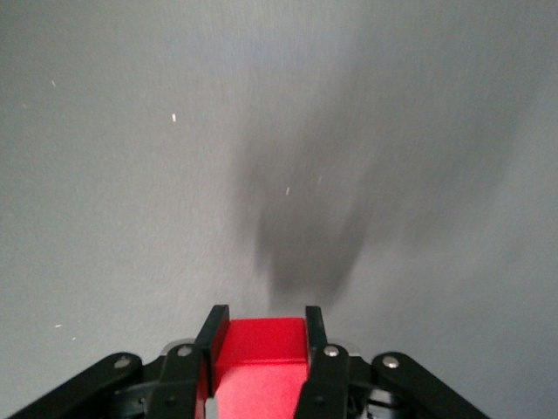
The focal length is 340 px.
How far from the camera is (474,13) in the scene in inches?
6.54

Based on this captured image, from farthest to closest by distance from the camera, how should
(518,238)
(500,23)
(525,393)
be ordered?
(525,393), (518,238), (500,23)

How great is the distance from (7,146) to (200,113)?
0.361 ft

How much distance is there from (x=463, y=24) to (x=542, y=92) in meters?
0.055

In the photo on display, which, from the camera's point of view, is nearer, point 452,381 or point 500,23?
point 500,23

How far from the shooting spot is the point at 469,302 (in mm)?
199

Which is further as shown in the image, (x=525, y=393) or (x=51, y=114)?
(x=525, y=393)

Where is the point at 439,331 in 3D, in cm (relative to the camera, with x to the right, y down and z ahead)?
(9.6, 7.3, 20.3)

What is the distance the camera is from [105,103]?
0.588 feet

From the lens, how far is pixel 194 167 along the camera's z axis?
0.185 meters

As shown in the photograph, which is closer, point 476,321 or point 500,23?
point 500,23

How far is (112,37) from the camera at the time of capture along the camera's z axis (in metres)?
0.172

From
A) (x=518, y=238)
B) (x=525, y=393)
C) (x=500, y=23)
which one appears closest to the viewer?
(x=500, y=23)

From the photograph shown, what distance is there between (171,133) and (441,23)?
15.0 cm

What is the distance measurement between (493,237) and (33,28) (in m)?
0.271

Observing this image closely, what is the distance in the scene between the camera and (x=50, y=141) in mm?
184

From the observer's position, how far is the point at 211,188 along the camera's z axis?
188 millimetres

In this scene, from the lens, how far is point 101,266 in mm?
199

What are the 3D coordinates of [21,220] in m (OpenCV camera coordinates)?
(-0.151, 0.006, 0.194)

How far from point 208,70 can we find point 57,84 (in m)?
0.081

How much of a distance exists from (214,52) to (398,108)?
9.9cm

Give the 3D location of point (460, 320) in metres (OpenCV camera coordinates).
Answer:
(0.108, 0.066, 0.201)

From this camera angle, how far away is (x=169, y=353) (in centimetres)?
11.7
